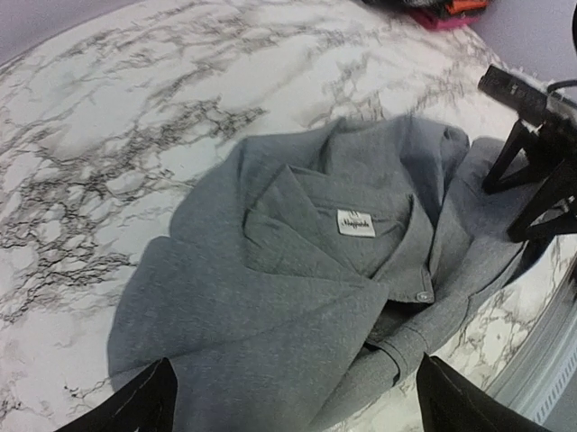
[request] Please estimate the fingertips' distance from the grey cloth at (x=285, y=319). Give it in centimetres. Answer in a sentence.
[reply] The separation between the fingertips and the grey cloth measures 7.8 centimeters.
